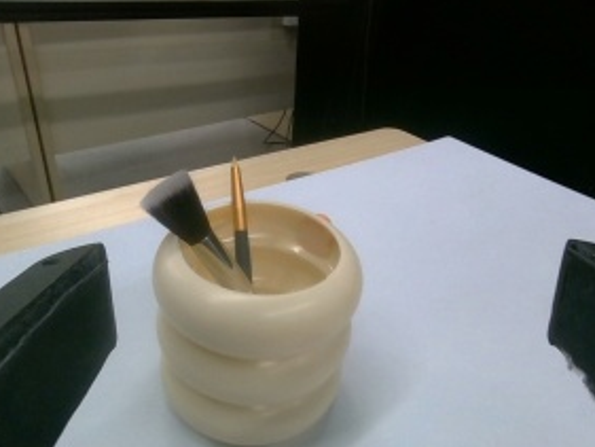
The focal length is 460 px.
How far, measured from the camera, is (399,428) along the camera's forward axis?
0.842 ft

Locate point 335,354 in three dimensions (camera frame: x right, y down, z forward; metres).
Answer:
(0.019, 0.065, 0.227)

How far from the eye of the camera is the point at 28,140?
133.2cm

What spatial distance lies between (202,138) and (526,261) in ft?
5.902

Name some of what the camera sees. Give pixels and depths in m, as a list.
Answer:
- thin brush (242,221): 0.245 m
- makeup brush (183,217): 0.205 m

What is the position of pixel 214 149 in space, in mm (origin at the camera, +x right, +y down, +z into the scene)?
(-368, -329, 2040)

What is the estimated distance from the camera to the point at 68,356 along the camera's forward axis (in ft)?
0.241

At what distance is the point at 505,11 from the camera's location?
1.096 m

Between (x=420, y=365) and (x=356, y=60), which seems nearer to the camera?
(x=420, y=365)

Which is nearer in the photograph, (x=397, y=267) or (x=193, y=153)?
(x=397, y=267)

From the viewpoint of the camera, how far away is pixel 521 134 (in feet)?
3.669

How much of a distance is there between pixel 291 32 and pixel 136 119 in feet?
2.382

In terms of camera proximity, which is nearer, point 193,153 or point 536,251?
point 536,251

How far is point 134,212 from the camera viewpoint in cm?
44.9

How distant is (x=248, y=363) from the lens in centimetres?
20.3

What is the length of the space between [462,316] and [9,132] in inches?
54.15

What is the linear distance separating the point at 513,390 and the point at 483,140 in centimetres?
104.2

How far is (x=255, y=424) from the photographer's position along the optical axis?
0.222 m
